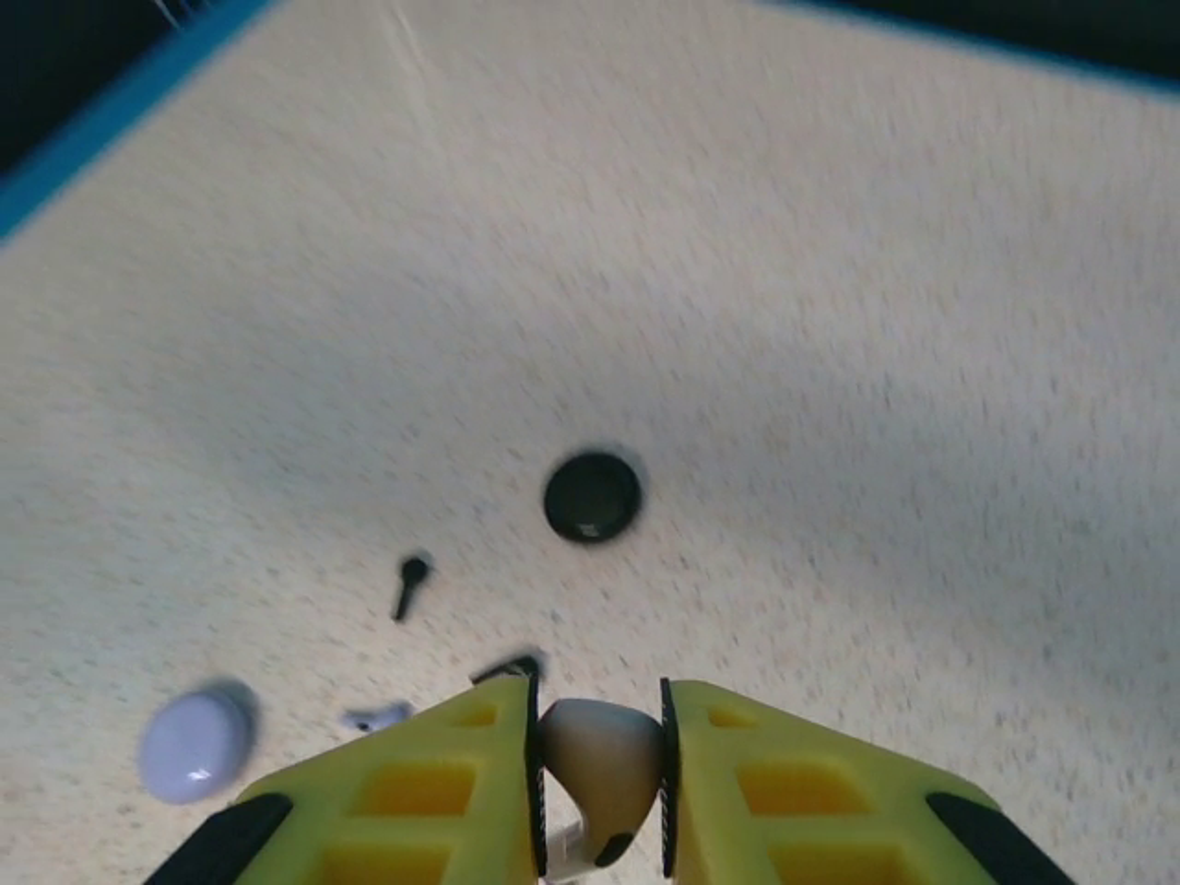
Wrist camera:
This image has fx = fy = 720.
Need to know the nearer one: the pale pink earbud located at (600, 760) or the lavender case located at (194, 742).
The pale pink earbud.
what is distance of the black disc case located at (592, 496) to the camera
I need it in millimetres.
349 millimetres.
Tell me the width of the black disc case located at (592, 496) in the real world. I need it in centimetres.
4.8 centimetres.
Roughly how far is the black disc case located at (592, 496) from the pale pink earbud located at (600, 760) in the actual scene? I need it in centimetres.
26.7 centimetres.
